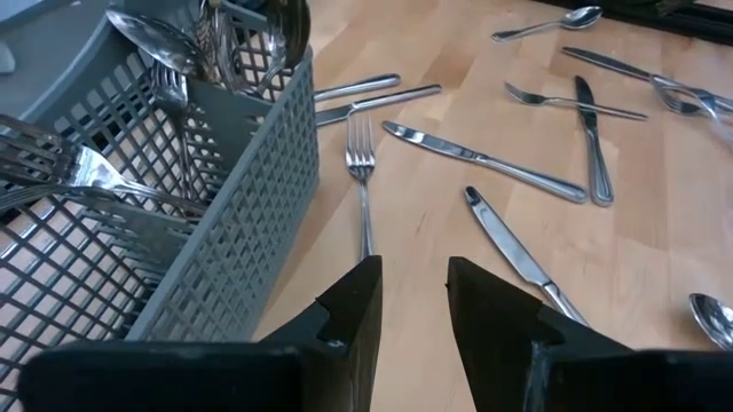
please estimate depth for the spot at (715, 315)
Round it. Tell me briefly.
Around 27 centimetres.
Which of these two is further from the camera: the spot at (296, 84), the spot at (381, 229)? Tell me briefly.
Farther: the spot at (381, 229)
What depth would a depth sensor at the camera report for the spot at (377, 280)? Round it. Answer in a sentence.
The spot at (377, 280) sits about 9 centimetres away.
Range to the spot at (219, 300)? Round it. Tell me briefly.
20 centimetres, roughly.
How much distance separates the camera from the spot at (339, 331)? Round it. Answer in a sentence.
Its depth is about 6 centimetres.
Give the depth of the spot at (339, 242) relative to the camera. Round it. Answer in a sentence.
The depth is 32 centimetres.
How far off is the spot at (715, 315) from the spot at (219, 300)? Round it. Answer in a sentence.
I get 34 centimetres.
